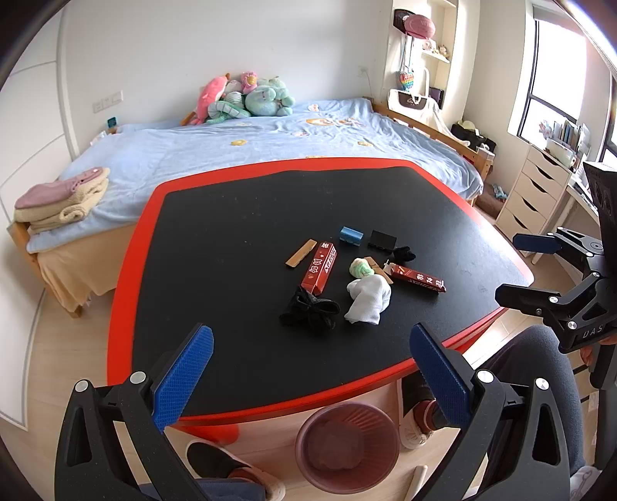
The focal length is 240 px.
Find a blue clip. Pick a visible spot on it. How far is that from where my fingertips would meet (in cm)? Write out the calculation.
Where the fingertips would meet: at (310, 322), depth ≈ 13.1 cm
Blue clip: at (351, 236), depth ≈ 33.6 cm
Ahead = object depth - fingertip depth = 33.6 - 13.1 = 20.5 cm
Right of the fingertips ≈ 5.8 cm
Down from the fingertips ≈ -7.0 cm
Distance = √(ahead² + right² + down²) = √(20.5² + 5.8² + (-7.0)²) = 22.4 cm
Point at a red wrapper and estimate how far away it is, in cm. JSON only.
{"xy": [417, 276], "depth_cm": 29.3}
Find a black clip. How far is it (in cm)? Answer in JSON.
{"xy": [382, 240], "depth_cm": 34.5}
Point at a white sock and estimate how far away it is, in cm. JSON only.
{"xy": [368, 300], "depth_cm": 23.3}
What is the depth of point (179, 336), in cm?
22.8
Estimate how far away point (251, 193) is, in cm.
43.7
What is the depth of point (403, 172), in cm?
56.4
